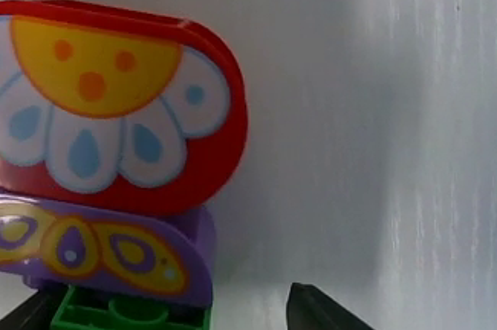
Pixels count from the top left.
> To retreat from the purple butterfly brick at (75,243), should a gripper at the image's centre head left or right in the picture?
Right.
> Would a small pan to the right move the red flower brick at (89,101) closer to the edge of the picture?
Yes.
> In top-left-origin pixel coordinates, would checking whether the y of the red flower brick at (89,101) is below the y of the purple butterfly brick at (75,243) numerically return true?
Yes.
